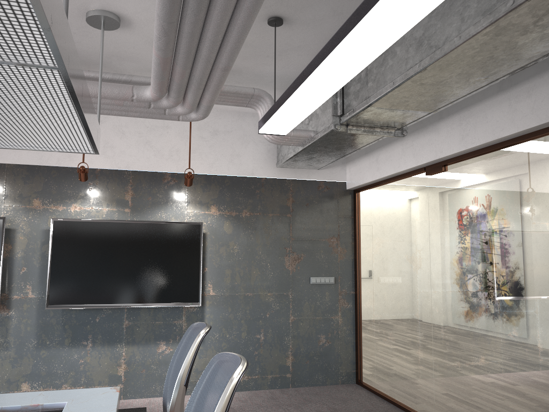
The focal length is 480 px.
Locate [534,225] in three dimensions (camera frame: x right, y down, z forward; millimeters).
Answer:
(1838, 138, 3364)

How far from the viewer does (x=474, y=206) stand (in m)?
3.97

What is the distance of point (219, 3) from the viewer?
7.84ft

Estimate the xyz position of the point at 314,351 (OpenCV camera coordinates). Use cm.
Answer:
(50, 178, 583)

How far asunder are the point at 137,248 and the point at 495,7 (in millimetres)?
4193

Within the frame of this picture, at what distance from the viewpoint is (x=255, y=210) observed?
5.82 meters

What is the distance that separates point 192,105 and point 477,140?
2.32 metres

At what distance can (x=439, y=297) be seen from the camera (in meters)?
4.39

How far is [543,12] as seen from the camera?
221 cm

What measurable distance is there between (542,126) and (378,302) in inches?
113

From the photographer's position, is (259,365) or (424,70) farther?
(259,365)

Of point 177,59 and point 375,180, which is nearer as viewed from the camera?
point 177,59

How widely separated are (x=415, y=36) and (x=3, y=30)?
2.29m

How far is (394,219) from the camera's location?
205 inches

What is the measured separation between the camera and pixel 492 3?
231 centimetres

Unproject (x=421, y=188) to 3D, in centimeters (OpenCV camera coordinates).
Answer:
(147, -18, 474)

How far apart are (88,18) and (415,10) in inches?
106

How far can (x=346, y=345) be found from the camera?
234 inches

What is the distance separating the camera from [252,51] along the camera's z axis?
4.19 metres

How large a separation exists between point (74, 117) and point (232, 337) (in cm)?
362

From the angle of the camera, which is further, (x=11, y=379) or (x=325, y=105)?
(x=11, y=379)

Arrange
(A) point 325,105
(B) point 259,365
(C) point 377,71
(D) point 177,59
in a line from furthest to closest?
(B) point 259,365
(A) point 325,105
(C) point 377,71
(D) point 177,59

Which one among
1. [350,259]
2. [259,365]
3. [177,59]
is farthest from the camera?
[350,259]
